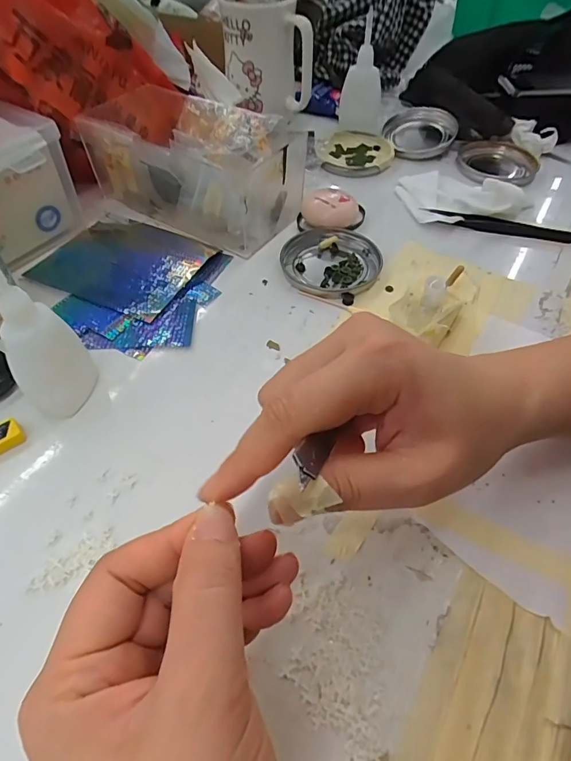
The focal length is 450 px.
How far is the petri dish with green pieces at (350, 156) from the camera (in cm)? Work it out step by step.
Opposite edges: (316, 150), (393, 158)
True size ≈ 8.2 cm
Size in pixels = √((393 − 316)² + (158 − 150)²) = 77 px
Depth = focal length × true size ÷ size in pixels = 450 × 8.2 ÷ 77 = 47.9 cm
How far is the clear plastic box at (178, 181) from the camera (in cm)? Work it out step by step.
Opposite edges: (77, 132), (303, 188)
True size ≈ 20.2 cm
Size in pixels = √((303 − 77)² + (188 − 132)²) = 233 px
Depth = focal length × true size ÷ size in pixels = 450 × 20.2 ÷ 233 = 39.0 cm
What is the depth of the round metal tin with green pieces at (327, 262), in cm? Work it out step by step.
Opposite edges: (279, 262), (383, 262)
True size ≈ 8.3 cm
Size in pixels = 383 − 279 = 104 px
Depth = focal length × true size ÷ size in pixels = 450 × 8.3 ÷ 104 = 35.9 cm
